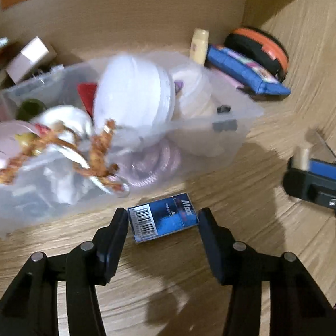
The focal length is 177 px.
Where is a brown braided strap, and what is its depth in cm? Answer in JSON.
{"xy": [98, 154], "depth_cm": 7.9}
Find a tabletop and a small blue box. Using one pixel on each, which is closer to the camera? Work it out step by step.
Tabletop: at (265, 183), depth ~ 17.2 cm
Small blue box: at (162, 217), depth ~ 12.2 cm
Compare the depths: 12.2 < 17.2
Answer: small blue box
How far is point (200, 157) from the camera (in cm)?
14.4
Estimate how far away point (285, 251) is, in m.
0.122
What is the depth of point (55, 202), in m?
0.111
